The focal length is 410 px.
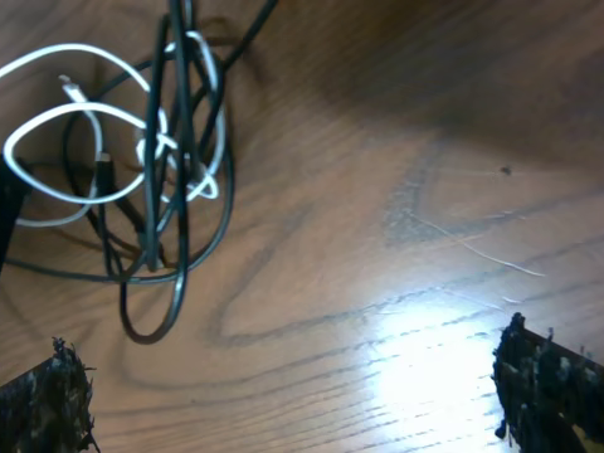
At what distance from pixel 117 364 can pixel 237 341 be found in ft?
0.365

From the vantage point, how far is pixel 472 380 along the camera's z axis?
0.205 m

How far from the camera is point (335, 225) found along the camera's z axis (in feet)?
0.725

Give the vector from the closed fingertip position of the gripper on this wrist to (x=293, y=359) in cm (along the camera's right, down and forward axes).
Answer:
(0.0, 4.4, 14.7)

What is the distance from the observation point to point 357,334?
0.225 metres

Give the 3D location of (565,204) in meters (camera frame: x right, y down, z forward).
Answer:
(0.113, -0.010, 0.181)

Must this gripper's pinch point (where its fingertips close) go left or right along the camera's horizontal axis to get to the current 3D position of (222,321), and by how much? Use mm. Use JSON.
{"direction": "left", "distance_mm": 45}

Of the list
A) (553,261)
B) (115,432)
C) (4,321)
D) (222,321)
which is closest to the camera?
(553,261)

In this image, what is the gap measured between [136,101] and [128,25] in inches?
1.87

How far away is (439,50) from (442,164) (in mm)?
52

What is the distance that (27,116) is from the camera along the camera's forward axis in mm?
300

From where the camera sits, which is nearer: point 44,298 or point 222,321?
point 222,321

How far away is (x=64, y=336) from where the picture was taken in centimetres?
31.6

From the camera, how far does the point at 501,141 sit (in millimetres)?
187

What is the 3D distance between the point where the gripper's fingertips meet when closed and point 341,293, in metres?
0.133

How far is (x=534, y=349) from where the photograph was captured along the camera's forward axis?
83 mm

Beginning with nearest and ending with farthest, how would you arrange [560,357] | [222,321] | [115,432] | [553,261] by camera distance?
[560,357], [553,261], [222,321], [115,432]

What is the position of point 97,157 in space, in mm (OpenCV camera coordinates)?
(-142, -48, 274)

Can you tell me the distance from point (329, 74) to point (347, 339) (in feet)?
0.465

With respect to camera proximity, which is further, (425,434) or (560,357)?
(425,434)

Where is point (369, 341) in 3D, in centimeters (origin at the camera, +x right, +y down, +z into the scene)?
(3.6, 6.2, 22.3)

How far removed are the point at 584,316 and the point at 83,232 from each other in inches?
12.09

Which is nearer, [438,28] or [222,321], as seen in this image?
[438,28]

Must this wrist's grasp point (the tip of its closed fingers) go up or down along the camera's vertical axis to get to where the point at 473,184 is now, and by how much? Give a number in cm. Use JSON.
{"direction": "up", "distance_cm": 5.4}

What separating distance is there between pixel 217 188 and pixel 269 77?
70 mm

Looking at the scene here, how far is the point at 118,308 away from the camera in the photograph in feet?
0.951

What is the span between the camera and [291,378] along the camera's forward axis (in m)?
0.244
